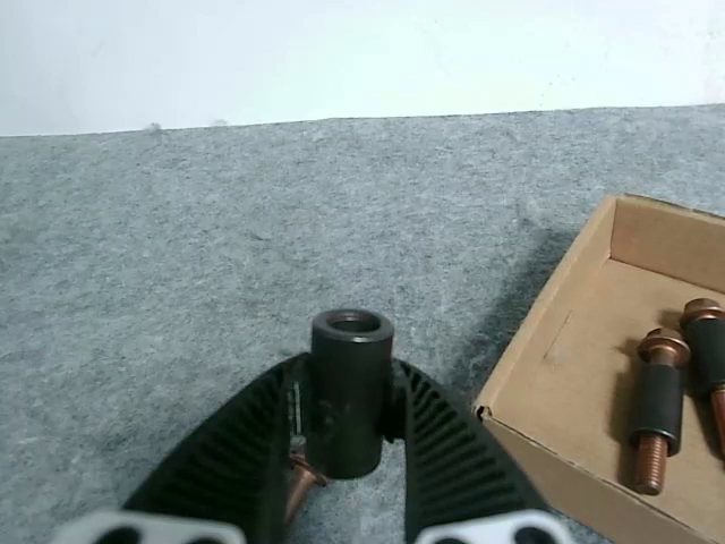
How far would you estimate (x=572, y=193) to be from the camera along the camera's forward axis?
1.092 ft

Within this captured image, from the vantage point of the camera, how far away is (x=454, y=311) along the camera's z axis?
26.7cm

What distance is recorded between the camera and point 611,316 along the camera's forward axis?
9.81 inches

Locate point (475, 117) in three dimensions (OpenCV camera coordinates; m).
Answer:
(0.083, -0.129, 0.427)

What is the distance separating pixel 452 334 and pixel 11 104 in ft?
1.52

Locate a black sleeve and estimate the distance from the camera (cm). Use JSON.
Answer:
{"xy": [352, 397], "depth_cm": 11.7}

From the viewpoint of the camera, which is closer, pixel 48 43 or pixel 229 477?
pixel 229 477

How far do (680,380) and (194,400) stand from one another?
0.695 ft

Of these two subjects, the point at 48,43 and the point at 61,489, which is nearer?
the point at 61,489

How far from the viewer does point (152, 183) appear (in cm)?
39.7

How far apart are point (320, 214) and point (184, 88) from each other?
0.20m

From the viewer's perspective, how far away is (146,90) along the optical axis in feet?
1.47

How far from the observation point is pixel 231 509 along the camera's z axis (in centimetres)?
7.7

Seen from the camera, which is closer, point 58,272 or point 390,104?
point 58,272

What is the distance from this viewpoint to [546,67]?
0.41 meters

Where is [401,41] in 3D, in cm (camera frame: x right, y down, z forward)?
(2.0, -18.1, 40.2)

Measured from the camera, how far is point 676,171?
0.34 m

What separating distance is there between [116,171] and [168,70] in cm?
9.7
